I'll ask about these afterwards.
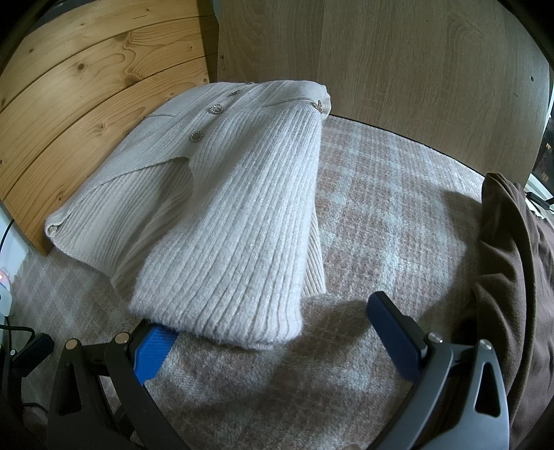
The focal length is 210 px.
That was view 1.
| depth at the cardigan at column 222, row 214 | 9.2 centimetres |
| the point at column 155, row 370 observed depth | 6.7 centimetres |
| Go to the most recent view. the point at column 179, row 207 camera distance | 12.3 centimetres |
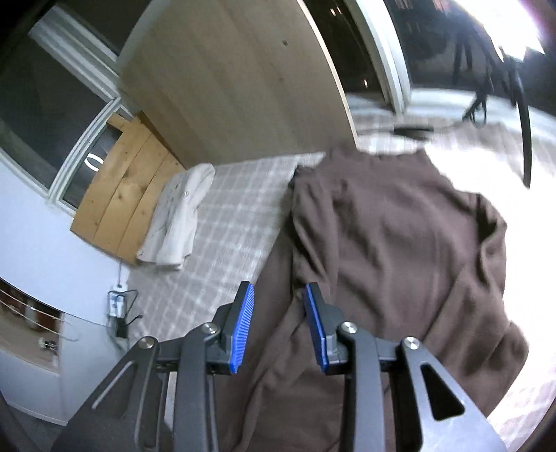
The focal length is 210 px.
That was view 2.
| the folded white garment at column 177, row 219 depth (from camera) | 42.8 centimetres |
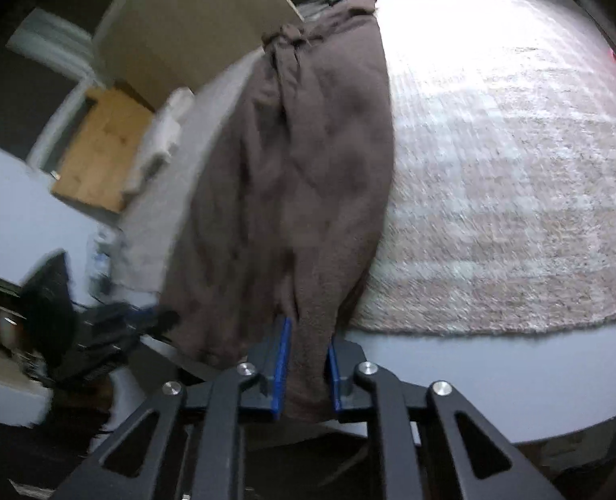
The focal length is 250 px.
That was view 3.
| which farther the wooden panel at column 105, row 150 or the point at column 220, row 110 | the wooden panel at column 105, row 150 |
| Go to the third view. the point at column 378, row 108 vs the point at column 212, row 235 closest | the point at column 378, row 108 |
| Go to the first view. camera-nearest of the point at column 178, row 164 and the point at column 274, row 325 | the point at column 274, row 325 |
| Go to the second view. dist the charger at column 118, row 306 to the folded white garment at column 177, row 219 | 38.7 centimetres |
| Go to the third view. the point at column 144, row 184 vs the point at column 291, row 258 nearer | the point at column 291, row 258 |
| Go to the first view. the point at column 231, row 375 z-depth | 8.6 centimetres |
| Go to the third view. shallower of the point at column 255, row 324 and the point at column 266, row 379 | the point at column 266, row 379 |
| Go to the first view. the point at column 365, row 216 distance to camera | 14.7 centimetres |
